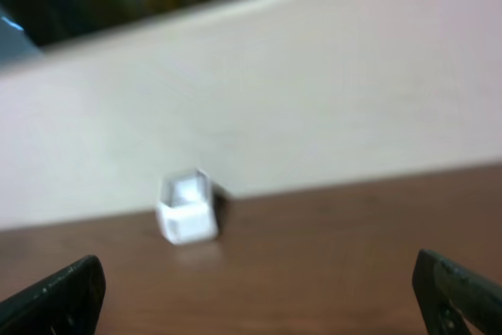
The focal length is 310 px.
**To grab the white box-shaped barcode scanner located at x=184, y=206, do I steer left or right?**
Looks like left.

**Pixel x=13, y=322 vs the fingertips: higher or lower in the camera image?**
Pixel x=13, y=322 is lower in the camera image.

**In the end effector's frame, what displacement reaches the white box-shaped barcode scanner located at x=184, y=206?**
You'd move 119 mm left, 198 mm down and 367 mm forward.

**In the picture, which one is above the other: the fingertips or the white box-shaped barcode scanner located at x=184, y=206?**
In the picture, the white box-shaped barcode scanner located at x=184, y=206 is above the fingertips.

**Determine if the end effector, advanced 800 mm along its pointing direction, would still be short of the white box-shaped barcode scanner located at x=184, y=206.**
No.

